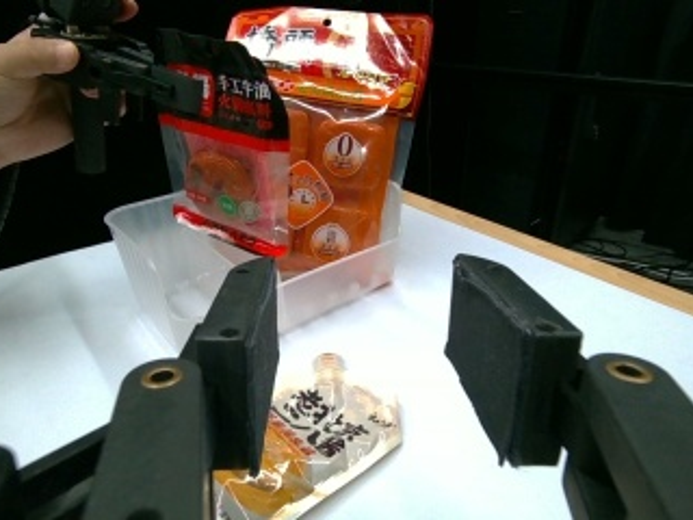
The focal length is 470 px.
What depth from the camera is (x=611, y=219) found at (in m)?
2.12

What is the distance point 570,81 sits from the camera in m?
1.12

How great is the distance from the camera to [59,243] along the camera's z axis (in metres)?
1.16

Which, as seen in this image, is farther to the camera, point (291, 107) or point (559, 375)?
point (291, 107)

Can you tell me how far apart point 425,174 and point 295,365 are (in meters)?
1.43

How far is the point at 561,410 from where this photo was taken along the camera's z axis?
69 mm

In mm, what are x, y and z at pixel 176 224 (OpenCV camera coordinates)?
(-156, -33, 423)

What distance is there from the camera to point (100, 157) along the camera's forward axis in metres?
0.39

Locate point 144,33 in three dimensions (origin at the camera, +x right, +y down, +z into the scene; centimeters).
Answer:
(-45.9, -51.3, 103.9)

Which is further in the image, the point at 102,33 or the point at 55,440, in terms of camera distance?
the point at 102,33

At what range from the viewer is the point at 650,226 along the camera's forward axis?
199.5cm

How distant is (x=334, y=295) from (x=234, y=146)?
0.15 metres

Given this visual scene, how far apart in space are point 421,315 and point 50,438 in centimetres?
28.7

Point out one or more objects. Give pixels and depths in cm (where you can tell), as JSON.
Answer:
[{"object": "clear bin", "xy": [191, 269]}, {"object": "large orange snack bag", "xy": [343, 120], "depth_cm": 41.5}, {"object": "small sauce packet", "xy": [228, 163], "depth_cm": 33.7}]

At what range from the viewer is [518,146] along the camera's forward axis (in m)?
1.64

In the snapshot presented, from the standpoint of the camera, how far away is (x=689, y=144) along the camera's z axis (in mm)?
1794

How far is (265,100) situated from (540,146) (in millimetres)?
1500

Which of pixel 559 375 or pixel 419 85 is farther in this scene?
pixel 419 85
